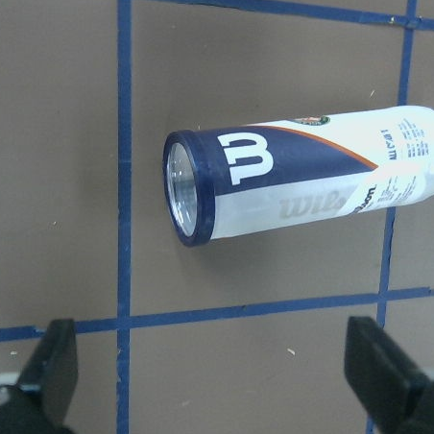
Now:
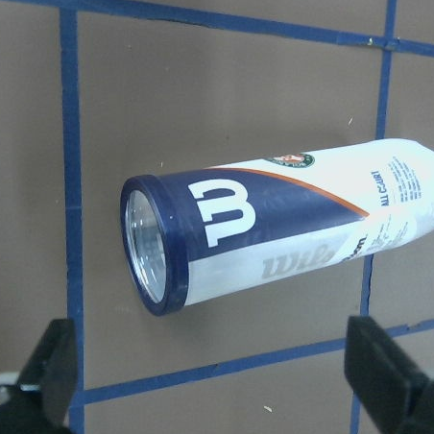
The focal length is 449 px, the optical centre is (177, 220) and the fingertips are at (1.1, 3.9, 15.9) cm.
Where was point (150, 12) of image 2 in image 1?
out of view
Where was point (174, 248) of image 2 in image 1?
[203, 186]
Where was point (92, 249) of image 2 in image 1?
[139, 196]
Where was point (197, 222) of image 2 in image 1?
[223, 164]
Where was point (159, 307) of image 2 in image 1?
[191, 239]
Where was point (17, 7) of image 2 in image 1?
out of view
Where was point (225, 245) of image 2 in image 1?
[246, 184]
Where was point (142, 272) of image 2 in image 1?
[179, 213]
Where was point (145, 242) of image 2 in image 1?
[183, 189]
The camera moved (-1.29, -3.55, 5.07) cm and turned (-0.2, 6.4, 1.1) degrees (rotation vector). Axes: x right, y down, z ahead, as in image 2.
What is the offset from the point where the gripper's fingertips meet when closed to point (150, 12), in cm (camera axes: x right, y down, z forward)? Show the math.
In image 1: out of view, so can't triangulate
Estimated depth ≈ 27.0 cm
Right of the camera = (x - centre x) * depth / focal length = (150 - 177) * 27.0 / 449 = -1.6 cm
Down from the camera = (y - centre y) * depth / focal length = (12 - 220) * 27.0 / 449 = -12.5 cm
Offset = (right, down, depth) - fingertips = (-1.6, -12.5, 27.0) - (1.1, 3.9, 15.9) = (-2.7, -16.4, 11.1) cm
Is that point where the fingertips would close? no
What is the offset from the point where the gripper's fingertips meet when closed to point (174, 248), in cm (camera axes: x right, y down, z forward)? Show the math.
In image 1: (203, 186)
Lens distortion: small
Without the rotation = (203, 186) rotated by (0.2, -6.4, -1.1) degrees = (152, 184)
Parallax in y = 184 - 248 = -64 px
Pixels from centre = 184 - 220 = -36 px
Depth = (focal length * move down - pixels from centre * move ahead) / parallax = (449 * (-3.55) - (-36) * 5.07) / (-64) = (-1593.95 - (-182.52)) / (-64) = -1411.43 / (-64) = 22.1 cm
Right of the camera = (x - centre x) * depth / focal length = (174 - 177) * 22.1 / 449 = -0.1 cm
Down from the camera = (y - centre y) * depth / focal length = (248 - 220) * 22.1 / 449 = 1.4 cm
Offset = (right, down, depth) - fingertips = (-0.1, 1.4, 22.1) - (1.1, 3.9, 15.9) = (-1.2, -2.5, 6.2) cm
Is that point where the fingertips would close? no
